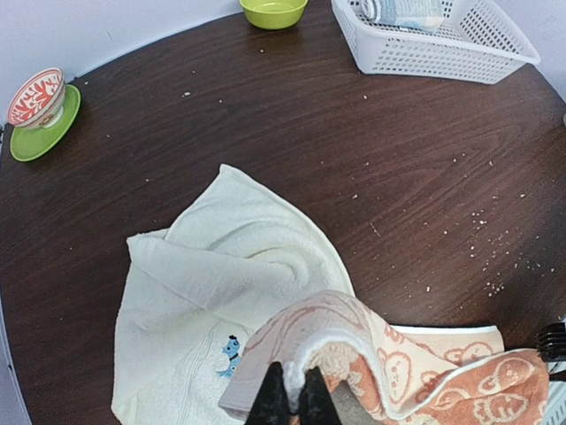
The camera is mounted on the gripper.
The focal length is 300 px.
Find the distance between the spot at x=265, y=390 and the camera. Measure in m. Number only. 0.073
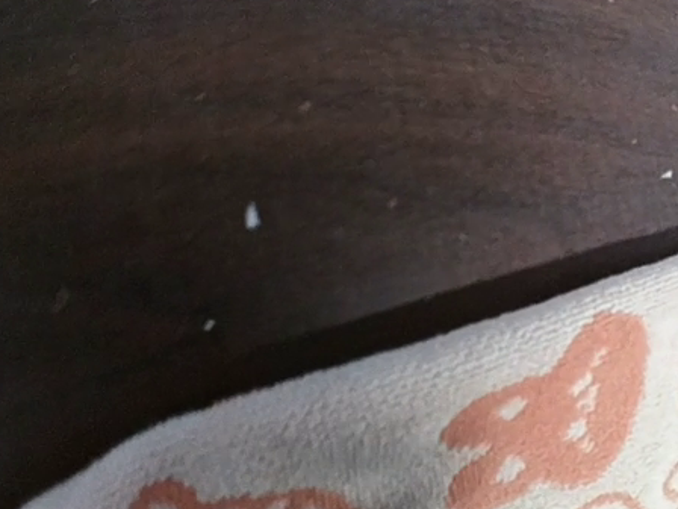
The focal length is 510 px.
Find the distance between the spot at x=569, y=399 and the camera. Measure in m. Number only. 0.110
